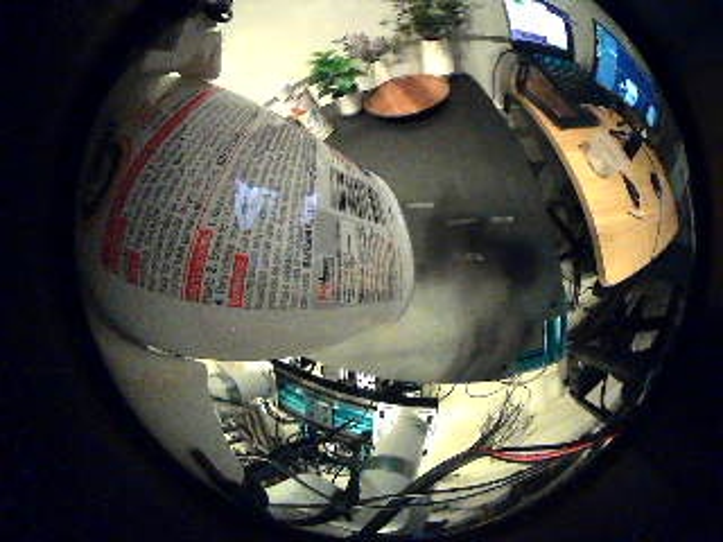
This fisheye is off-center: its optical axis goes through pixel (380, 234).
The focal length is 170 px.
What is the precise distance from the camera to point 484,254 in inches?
10.19

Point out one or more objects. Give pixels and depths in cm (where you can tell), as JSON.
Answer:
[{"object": "spray bottle", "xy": [238, 226]}, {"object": "dark carpet", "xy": [453, 193], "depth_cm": 31.3}, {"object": "long wooden desk", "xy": [611, 215]}, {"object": "round wooden table", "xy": [405, 95], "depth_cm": 42.1}]

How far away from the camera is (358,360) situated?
25.2cm

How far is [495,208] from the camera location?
27.7cm

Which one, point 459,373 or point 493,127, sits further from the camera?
point 493,127

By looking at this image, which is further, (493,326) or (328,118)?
(328,118)

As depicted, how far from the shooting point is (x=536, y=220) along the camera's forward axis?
0.25m

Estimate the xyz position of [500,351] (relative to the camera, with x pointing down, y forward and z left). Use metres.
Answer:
(0.194, 0.195, -0.182)

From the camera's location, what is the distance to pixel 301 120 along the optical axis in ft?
1.41

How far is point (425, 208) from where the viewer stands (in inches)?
12.51

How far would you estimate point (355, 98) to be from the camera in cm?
44.6

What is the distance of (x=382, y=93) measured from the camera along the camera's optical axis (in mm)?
454

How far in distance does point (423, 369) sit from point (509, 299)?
0.18 metres

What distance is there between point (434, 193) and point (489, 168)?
131 mm

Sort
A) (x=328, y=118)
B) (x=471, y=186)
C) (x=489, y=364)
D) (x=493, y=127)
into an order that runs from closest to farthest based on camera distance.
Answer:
(x=489, y=364)
(x=471, y=186)
(x=493, y=127)
(x=328, y=118)

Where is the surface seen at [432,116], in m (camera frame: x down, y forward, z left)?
(-0.311, 0.408, -0.131)

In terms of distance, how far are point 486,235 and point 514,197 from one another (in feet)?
0.33

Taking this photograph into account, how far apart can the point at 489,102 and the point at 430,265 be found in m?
0.50
